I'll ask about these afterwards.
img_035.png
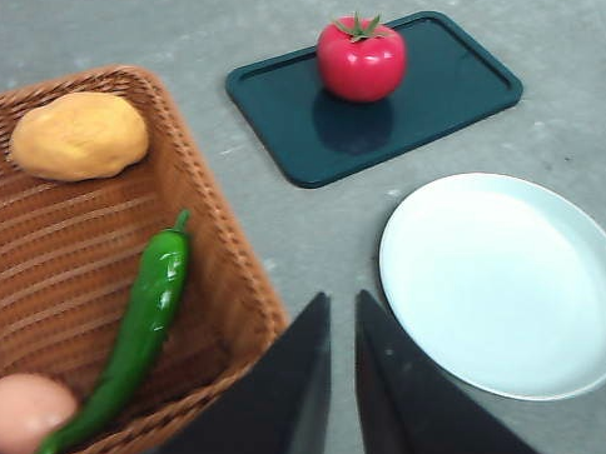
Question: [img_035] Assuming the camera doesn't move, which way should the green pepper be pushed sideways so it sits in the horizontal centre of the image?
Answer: Right

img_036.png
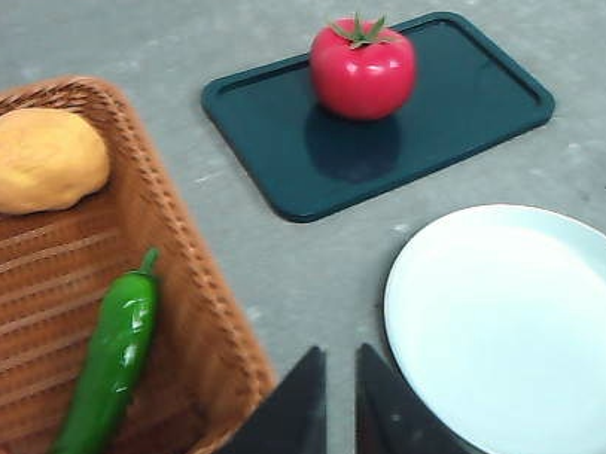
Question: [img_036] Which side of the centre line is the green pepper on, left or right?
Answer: Left

